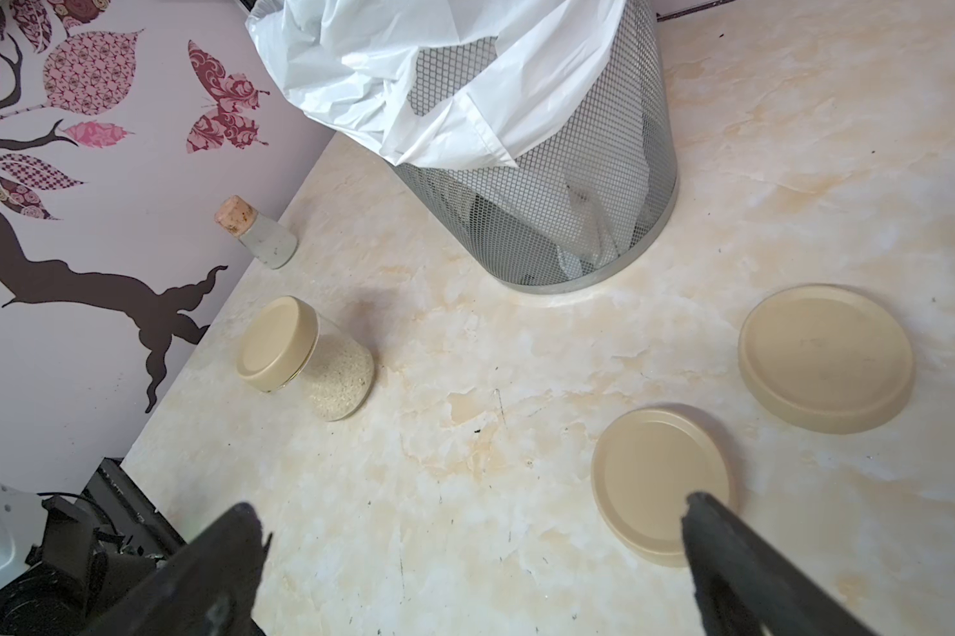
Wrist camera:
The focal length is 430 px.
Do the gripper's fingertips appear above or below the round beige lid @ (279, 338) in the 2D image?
below
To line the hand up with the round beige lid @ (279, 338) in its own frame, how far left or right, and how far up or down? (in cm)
17.7 cm to the left, 13.2 cm down
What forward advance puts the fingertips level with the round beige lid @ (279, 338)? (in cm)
~26.2 cm
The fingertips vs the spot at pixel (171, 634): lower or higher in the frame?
higher
